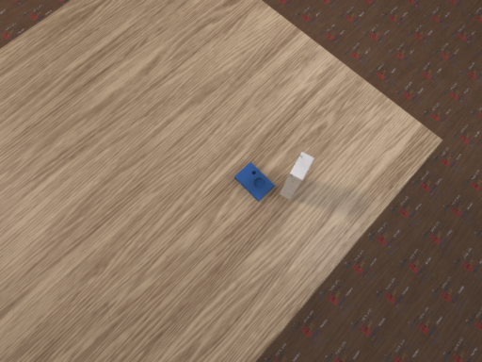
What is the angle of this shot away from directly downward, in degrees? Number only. 18
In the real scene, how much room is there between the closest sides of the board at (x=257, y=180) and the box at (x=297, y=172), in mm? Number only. 15
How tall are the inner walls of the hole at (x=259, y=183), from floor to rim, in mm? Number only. 5
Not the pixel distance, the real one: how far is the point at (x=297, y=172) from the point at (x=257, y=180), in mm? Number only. 125
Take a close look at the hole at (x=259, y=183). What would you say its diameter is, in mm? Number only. 21
